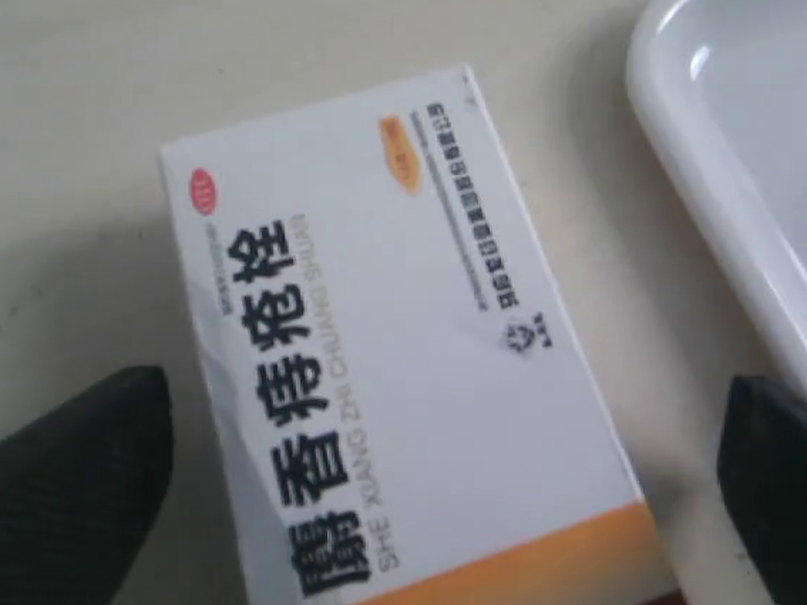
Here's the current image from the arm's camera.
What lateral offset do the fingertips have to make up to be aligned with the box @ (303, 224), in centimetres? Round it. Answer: The left-right offset of the box @ (303, 224) with respect to the end effector is 2 cm left.
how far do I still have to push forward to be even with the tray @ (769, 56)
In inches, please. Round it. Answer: To be level with the tray @ (769, 56), the gripper must still advance 3 in.
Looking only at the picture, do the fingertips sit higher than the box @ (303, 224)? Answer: No.
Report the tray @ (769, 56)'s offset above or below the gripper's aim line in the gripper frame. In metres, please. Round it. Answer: The up/down offset of the tray @ (769, 56) from the tool axis, in gripper coordinates, is 0.05 m up.
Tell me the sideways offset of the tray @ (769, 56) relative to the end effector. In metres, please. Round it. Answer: The lateral offset of the tray @ (769, 56) from the gripper fingertips is 0.07 m right.
